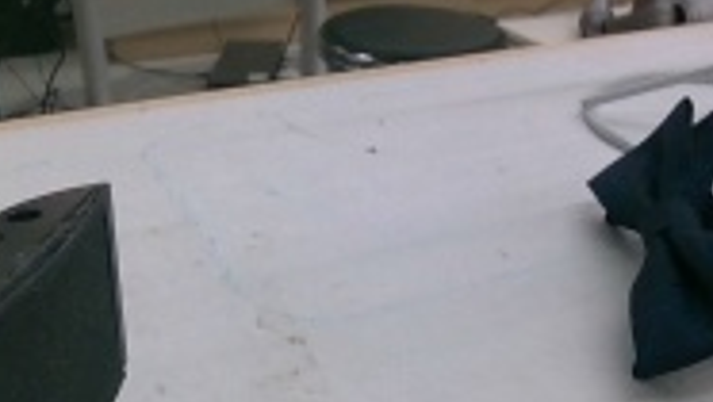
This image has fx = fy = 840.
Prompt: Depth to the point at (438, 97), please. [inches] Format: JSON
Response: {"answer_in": 17}

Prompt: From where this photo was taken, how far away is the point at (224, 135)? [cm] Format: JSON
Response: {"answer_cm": 39}

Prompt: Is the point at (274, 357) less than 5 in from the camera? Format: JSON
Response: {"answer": false}

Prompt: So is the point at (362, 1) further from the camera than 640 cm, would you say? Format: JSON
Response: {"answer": false}

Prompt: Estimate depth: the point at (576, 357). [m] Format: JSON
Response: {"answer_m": 0.24}

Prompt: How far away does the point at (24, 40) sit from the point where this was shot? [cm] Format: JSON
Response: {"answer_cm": 265}

